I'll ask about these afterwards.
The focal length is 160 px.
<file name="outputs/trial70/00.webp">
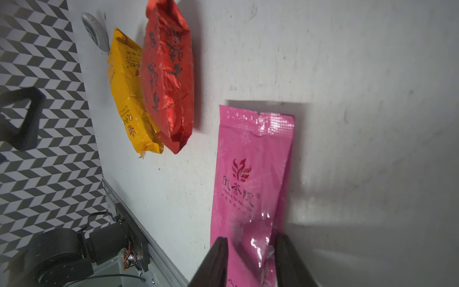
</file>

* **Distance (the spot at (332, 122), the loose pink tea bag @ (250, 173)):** 1.8 inches.
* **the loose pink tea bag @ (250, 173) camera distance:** 3.5 inches.
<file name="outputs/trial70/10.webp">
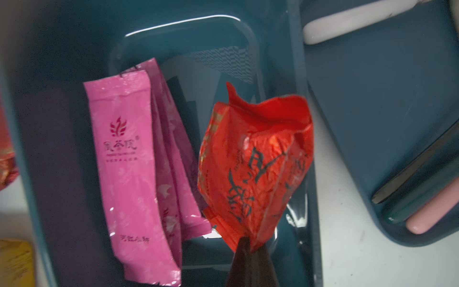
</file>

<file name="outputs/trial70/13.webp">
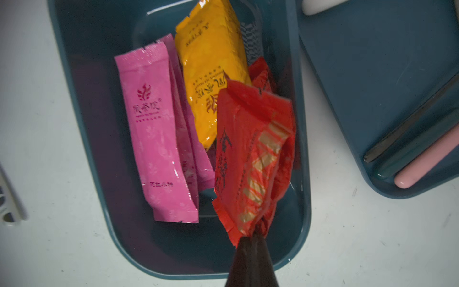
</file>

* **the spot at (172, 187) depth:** 6.1 inches.
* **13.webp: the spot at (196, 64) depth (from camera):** 4.7 inches.
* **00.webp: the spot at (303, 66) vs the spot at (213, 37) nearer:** The spot at (303, 66).
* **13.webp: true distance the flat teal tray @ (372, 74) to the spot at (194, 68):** 6.7 inches.
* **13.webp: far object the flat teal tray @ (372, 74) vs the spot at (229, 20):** The flat teal tray @ (372, 74).
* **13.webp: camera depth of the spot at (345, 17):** 6.0 inches.
